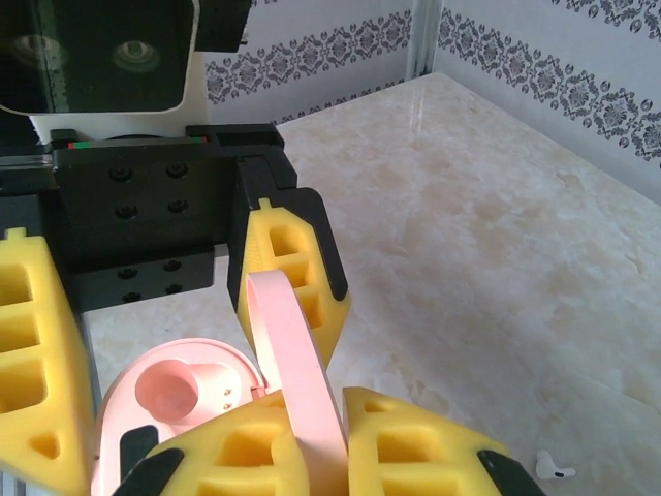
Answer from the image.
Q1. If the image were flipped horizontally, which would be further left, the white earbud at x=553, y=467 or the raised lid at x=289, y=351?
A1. the white earbud

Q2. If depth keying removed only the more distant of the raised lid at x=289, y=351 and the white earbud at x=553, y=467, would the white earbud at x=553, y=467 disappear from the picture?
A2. yes

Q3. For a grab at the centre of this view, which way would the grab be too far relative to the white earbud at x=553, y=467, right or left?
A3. left

